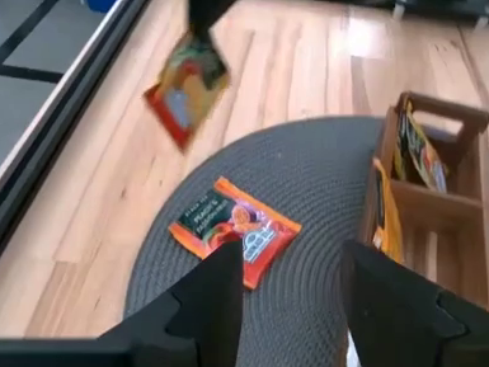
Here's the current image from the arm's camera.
So if I just push forward from here, do I pass within 2 inches of the wooden tray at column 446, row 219? No
From the fingertips, how far forward (along the gripper axis) is the wooden tray? 6.8 inches
